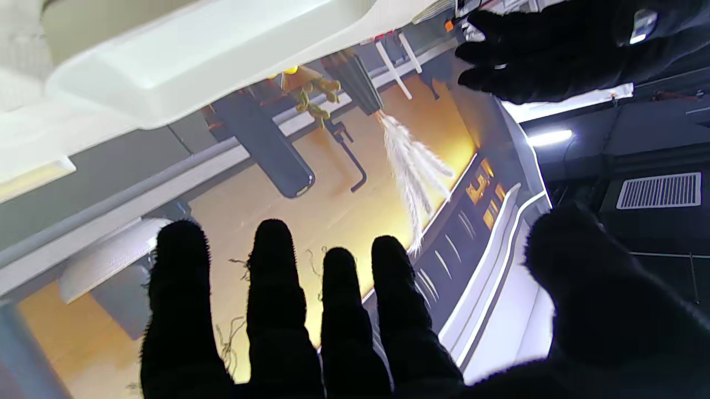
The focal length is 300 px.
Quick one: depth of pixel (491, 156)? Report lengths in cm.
110.0 cm
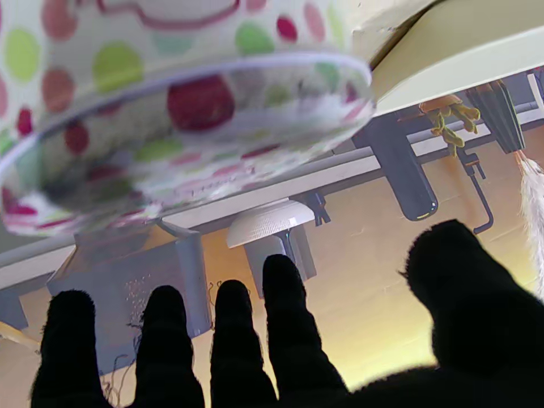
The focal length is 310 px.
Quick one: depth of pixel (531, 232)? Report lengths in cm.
69.3 cm
